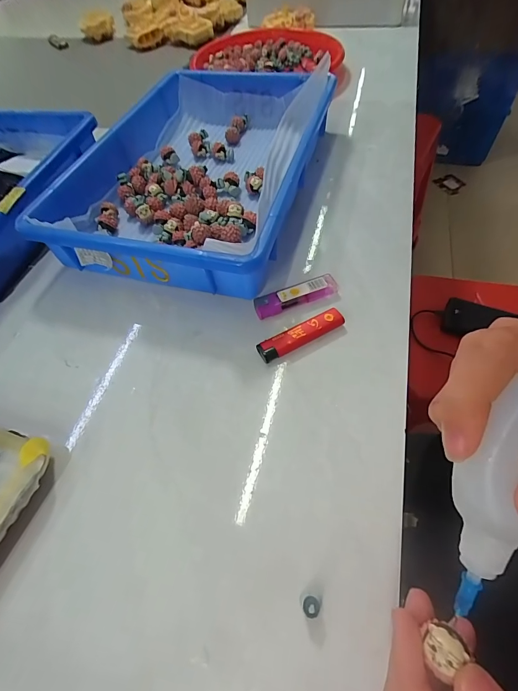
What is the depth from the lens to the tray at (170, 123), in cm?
40.8
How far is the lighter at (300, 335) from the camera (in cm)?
29.7
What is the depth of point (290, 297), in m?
0.315
